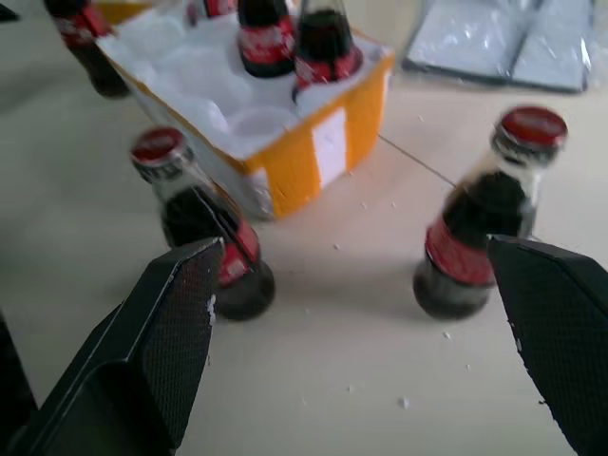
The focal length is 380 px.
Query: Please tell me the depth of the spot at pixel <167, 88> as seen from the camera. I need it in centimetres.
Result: 32.5
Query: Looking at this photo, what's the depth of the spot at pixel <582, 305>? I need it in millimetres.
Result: 66
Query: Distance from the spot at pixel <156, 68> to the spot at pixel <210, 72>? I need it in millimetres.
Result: 48
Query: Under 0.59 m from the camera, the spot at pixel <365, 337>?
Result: yes
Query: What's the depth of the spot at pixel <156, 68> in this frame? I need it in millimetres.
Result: 336
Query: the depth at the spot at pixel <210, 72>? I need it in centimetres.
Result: 35.2
